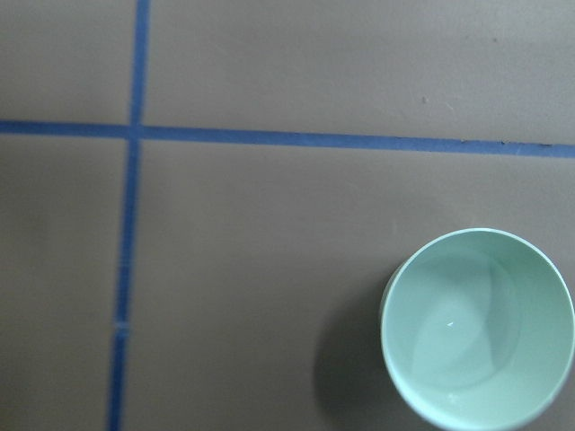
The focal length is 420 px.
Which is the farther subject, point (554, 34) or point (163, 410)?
point (554, 34)

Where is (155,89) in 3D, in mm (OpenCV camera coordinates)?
(-92, -90, 292)

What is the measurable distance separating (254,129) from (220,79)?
0.141ft

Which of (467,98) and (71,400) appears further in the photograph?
(467,98)

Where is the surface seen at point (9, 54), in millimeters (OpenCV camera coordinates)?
(-194, -114, 289)

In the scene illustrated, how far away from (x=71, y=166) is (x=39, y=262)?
0.069 metres

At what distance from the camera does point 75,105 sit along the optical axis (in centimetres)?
28.9

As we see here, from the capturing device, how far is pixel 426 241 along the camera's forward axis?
0.295 meters

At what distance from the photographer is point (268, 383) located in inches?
11.19

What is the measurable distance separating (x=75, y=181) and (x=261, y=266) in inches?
5.53

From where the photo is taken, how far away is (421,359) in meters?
0.283

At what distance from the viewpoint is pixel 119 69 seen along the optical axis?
292mm

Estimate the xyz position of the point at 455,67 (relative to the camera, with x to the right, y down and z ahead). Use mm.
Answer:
(121, -109, 302)

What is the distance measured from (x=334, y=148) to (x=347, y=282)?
9.4 cm

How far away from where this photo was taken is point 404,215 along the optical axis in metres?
0.295

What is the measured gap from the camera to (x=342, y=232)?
0.293m

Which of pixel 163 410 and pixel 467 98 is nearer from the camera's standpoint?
pixel 163 410

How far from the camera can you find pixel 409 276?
0.284 meters

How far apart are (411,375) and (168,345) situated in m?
0.164

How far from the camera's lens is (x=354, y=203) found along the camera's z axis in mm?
294

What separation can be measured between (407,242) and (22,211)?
0.266 m
